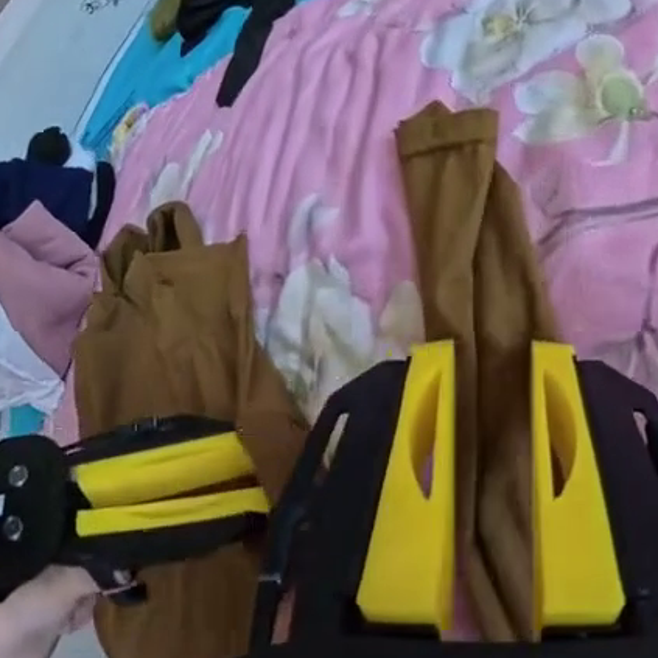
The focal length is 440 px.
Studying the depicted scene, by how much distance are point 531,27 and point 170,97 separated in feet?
1.998

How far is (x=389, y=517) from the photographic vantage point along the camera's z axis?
73mm

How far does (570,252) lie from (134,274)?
373mm

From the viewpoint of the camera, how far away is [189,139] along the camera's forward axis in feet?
1.571

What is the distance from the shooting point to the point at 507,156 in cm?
17.6

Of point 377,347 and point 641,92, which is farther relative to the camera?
point 377,347

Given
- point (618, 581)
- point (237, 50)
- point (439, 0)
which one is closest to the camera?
point (618, 581)

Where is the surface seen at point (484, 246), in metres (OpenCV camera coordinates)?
(0.060, -0.034, 0.164)

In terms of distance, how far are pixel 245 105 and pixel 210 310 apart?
0.202m

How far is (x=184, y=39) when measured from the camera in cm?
68.7

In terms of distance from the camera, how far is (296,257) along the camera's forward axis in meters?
0.271

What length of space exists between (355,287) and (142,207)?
399 millimetres

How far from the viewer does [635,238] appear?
0.418 ft

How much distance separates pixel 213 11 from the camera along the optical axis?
2.020 feet

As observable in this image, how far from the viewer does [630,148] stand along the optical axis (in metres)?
0.133

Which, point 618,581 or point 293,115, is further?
point 293,115

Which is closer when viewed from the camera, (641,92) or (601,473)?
(601,473)

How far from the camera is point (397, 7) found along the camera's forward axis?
28.1 cm

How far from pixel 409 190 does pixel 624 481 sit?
174 millimetres

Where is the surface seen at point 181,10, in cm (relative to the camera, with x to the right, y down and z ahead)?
(-29.5, -51.9, 64.2)

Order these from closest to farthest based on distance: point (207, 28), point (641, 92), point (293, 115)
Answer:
point (641, 92)
point (293, 115)
point (207, 28)

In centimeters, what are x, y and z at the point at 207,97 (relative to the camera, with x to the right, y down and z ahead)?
(-16.1, -26.7, 49.4)
